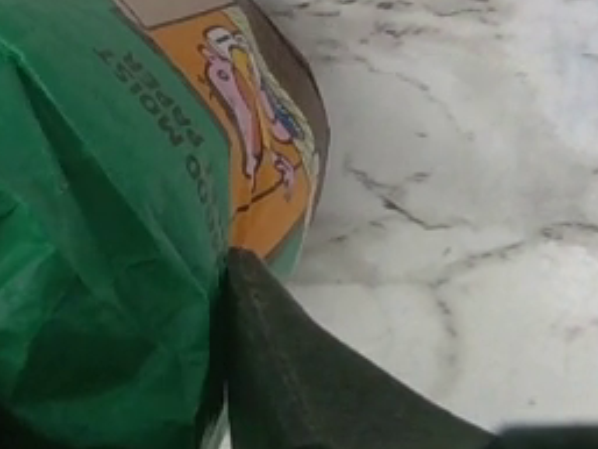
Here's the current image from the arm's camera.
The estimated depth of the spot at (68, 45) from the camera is 117 millimeters.
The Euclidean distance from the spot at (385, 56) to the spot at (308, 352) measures 136 millimeters.
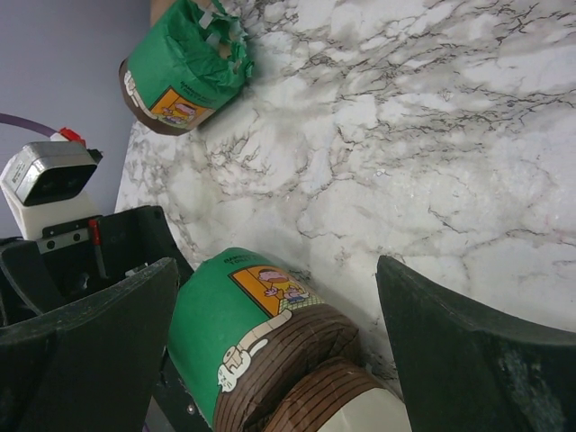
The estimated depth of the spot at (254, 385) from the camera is 197 millimeters.
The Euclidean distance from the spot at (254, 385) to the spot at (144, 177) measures 499 millimeters.
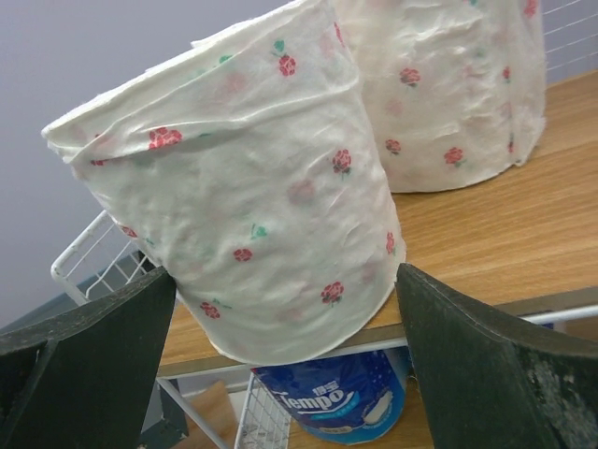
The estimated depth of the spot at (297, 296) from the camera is 129 millimeters.
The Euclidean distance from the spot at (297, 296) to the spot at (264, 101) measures 66 millimeters.
